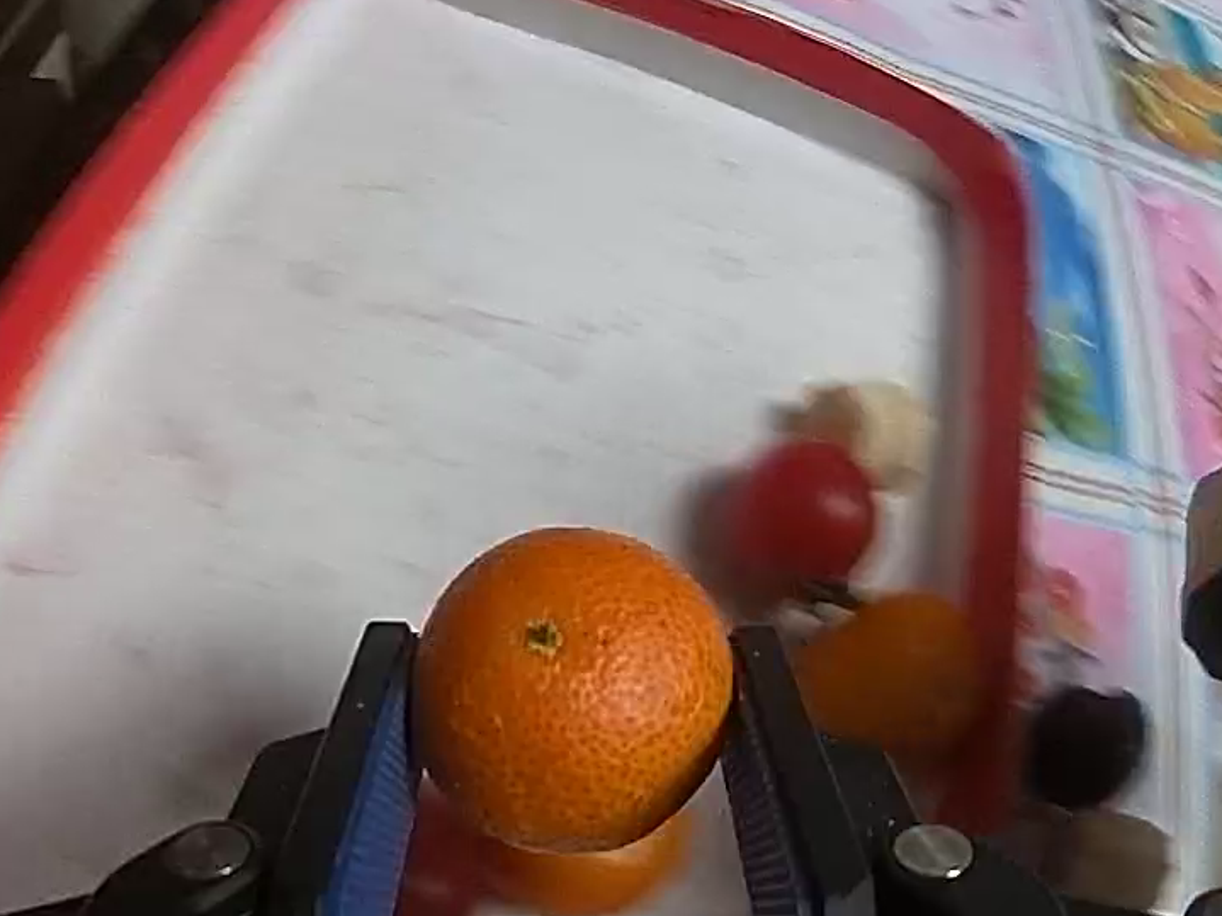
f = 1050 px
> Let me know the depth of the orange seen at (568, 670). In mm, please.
100
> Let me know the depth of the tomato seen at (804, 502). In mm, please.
193
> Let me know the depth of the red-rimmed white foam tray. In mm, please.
240
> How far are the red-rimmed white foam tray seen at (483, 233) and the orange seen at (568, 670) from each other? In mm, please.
154
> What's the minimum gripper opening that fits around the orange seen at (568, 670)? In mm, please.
33
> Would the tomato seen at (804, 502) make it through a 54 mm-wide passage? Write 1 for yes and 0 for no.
1
